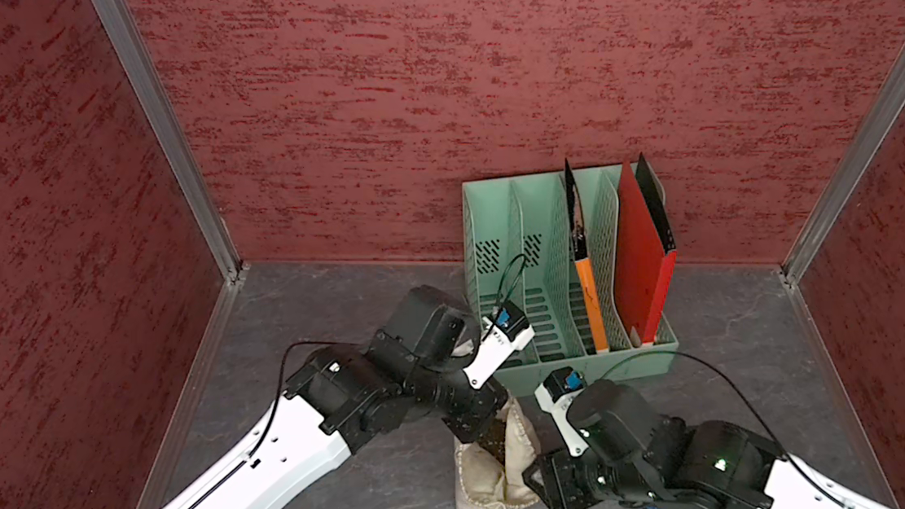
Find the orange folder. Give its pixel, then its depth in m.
(573, 198), 0.902 m
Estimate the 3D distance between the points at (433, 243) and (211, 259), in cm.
45.7
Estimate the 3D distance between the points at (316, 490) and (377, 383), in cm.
52.0
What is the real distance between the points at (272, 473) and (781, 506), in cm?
39.0
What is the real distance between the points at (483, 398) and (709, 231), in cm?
78.8
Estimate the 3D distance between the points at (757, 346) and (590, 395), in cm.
69.3
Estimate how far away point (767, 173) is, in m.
1.100
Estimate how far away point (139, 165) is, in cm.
95.8
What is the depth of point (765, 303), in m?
1.190
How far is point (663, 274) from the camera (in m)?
0.858
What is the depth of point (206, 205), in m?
1.121
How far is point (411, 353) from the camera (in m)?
0.518
